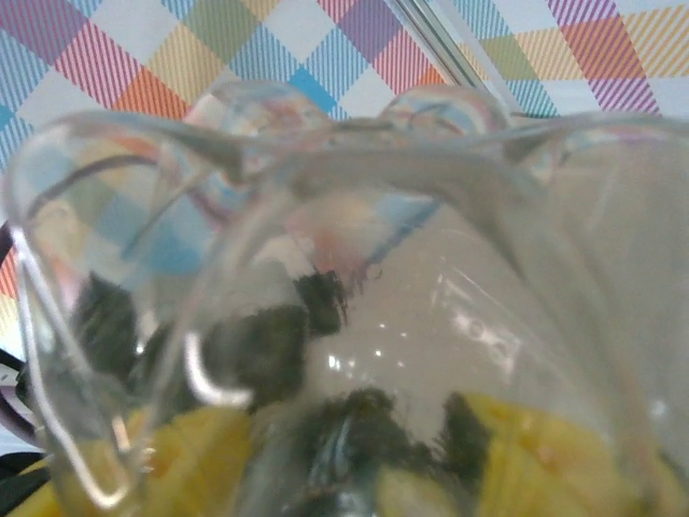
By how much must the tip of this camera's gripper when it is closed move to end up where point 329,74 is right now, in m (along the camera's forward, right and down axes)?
(0.629, -0.018, -0.352)

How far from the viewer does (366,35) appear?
0.717m

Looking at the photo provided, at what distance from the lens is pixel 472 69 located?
77.0 centimetres

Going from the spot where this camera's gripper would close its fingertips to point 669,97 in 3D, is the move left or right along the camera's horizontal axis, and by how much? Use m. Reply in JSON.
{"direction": "right", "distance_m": 0.388}

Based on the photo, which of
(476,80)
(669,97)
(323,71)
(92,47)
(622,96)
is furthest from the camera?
(476,80)

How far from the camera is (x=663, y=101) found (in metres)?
0.508

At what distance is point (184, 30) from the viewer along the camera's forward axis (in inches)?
24.97

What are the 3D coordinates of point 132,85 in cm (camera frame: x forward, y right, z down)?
(63.9, -31.5, -26.6)

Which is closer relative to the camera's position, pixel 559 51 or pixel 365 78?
pixel 559 51

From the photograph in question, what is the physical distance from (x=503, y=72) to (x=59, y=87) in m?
0.694

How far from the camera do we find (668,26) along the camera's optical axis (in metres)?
0.428

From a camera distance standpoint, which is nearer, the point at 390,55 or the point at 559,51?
the point at 559,51

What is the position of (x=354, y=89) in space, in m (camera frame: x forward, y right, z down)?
(0.745, 0.027, -0.300)

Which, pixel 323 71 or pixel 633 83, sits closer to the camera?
pixel 633 83

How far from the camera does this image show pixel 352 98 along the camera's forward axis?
74.9cm

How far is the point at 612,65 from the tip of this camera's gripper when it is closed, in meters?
0.610

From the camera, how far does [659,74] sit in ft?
1.576

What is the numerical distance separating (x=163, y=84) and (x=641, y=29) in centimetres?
63.1

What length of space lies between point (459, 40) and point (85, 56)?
594 millimetres

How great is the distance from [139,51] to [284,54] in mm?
220

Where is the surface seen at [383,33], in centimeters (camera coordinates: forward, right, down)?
(72.5, 7.6, -39.0)

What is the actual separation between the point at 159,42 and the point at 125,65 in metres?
0.062

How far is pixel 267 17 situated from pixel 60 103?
0.337 m

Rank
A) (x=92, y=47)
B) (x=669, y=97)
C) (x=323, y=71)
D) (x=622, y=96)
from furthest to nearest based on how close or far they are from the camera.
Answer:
1. (x=323, y=71)
2. (x=92, y=47)
3. (x=622, y=96)
4. (x=669, y=97)

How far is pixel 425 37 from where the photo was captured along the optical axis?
739 mm

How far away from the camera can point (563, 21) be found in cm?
52.1
